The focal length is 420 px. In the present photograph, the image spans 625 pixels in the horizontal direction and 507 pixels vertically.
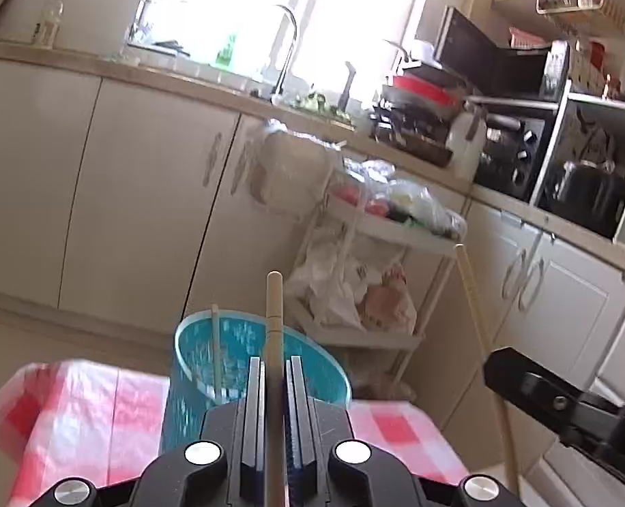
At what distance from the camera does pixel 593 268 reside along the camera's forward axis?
794 millimetres

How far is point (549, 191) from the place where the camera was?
1163 mm

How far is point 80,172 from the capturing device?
94.5 cm

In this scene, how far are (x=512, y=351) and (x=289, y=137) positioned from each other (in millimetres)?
845

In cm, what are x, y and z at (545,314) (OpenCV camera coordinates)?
(56.8, 14.2, 90.0)

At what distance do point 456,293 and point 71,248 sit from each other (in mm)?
1117

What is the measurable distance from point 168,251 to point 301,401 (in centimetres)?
106.0

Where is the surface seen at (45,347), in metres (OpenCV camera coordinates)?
(-0.734, 0.262, 0.974)

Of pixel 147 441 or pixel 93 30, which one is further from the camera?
pixel 93 30

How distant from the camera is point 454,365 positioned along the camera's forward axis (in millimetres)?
1154

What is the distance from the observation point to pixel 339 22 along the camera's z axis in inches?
61.95

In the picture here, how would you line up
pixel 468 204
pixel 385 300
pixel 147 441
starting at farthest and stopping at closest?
pixel 468 204 > pixel 385 300 > pixel 147 441

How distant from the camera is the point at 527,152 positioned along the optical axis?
4.078 feet

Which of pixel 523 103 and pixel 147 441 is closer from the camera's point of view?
pixel 147 441

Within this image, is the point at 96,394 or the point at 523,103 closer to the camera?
the point at 96,394

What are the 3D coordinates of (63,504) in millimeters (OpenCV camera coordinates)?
(-42, 44, 54)

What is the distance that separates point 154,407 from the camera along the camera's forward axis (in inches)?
15.79

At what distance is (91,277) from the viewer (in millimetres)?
1048

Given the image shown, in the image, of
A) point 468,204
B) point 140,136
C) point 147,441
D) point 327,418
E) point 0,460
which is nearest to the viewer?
point 327,418

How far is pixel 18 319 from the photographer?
1.02m

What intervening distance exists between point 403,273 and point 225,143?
2.004 feet

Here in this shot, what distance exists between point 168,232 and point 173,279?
13.7 cm

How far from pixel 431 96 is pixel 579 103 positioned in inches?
20.70
